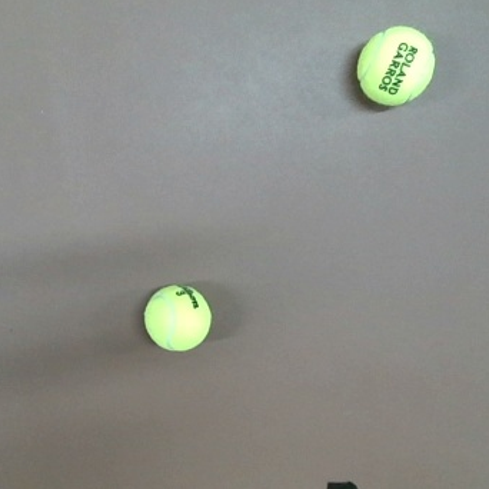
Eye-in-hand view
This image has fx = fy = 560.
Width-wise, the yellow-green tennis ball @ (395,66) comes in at 0.066 m.
